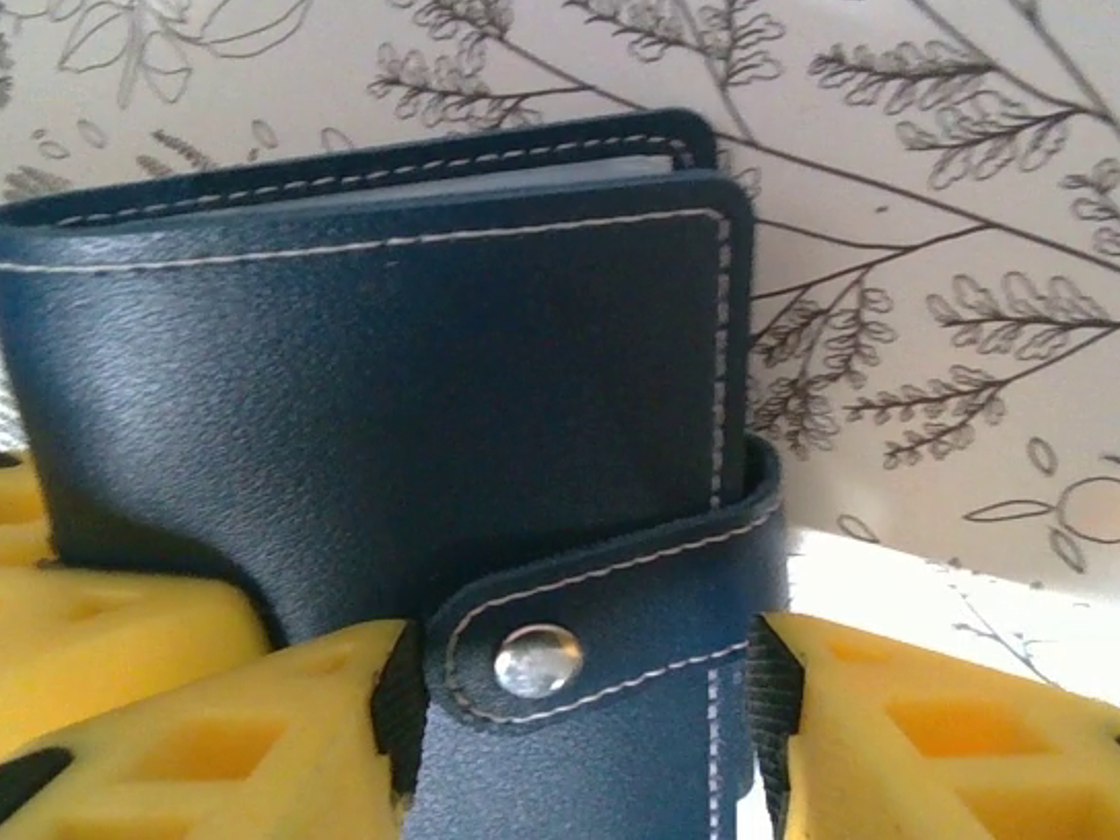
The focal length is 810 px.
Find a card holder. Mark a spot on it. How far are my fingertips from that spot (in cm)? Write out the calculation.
Where the fingertips would meet: at (588, 651), depth ≈ 9.3 cm
Card holder: at (423, 381), depth ≈ 8.1 cm
Forward = object depth - fingertip depth = 8.1 - 9.3 = -1.2 cm
Right of the fingertips ≈ -1.7 cm
Down from the fingertips ≈ -3.2 cm
Total distance = √(forward² + right² + down²) = √((-1.2)² + (-1.7)² + (-3.2)²) = 3.8 cm
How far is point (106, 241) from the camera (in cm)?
7.2
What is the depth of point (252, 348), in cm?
7.7
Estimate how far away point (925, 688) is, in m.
0.070
